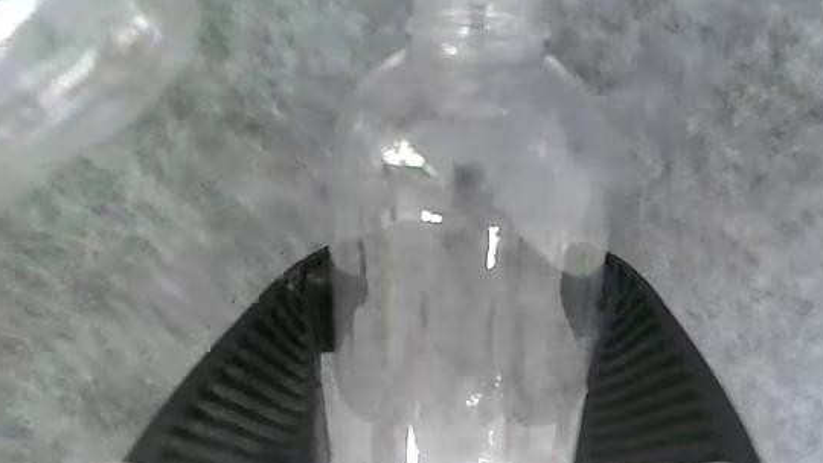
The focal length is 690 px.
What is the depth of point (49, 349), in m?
0.131
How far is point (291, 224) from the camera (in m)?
0.124
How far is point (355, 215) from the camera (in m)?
0.115
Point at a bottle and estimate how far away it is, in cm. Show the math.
Location: (476, 160)
Edges: (334, 229), (607, 235)
Apparent size = sqrt((607 - 334)**2 + (235 - 229)**2) = 273 px
Physical size ~ 4.8 cm
Distance from the camera = focal length * physical size / apparent size = 690 * 4.8 / 273 = 12.1 cm
